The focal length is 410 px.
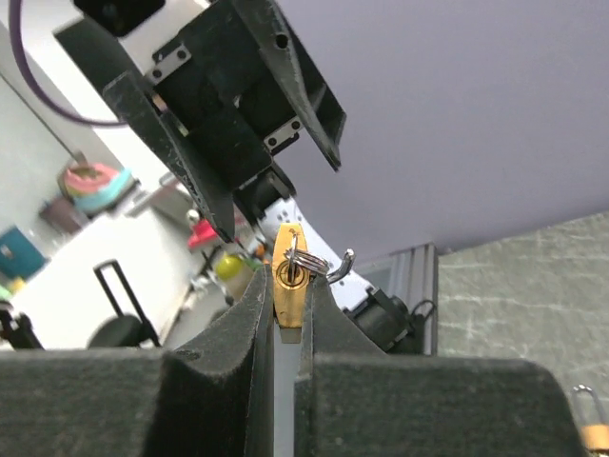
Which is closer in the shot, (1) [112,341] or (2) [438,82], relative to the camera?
(2) [438,82]

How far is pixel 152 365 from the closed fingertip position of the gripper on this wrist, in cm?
11.7

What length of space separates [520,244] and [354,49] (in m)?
0.44

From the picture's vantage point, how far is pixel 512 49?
1.968 ft

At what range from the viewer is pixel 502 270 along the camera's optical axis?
2.245 ft

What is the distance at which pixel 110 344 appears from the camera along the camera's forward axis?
1824 millimetres

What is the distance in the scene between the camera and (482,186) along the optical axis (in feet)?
2.40

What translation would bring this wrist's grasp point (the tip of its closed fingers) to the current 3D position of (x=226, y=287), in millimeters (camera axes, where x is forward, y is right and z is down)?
(763, -167, 111)

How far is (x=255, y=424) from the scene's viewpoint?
2.19 inches

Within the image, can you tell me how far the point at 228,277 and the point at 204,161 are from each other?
642 millimetres

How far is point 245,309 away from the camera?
0.329ft

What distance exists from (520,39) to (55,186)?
307.7 cm

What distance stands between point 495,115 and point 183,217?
122.30 inches

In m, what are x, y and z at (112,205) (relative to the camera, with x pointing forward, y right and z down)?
(3.014, -1.395, -0.170)

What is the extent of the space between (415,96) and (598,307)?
408 mm

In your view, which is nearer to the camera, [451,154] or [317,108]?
[317,108]

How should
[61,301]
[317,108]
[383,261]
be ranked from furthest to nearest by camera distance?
[61,301] → [383,261] → [317,108]

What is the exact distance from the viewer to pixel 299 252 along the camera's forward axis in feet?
0.44

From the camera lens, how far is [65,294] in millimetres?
2460

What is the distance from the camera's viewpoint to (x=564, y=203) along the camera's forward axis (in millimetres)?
707

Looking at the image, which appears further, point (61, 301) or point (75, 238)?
point (75, 238)

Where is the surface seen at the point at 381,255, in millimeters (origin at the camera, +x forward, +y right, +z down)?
(889, 165, 58)

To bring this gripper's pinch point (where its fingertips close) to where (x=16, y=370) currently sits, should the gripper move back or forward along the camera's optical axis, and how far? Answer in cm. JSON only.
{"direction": "back", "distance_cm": 11.6}

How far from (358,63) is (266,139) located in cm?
45.0

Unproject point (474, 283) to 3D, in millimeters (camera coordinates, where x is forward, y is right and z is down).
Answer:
(696, 289, 93)

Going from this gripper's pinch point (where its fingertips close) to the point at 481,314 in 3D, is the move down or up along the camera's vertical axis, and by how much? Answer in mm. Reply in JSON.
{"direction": "down", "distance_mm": 116}

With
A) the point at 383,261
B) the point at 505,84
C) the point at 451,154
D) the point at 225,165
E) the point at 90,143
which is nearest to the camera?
the point at 225,165
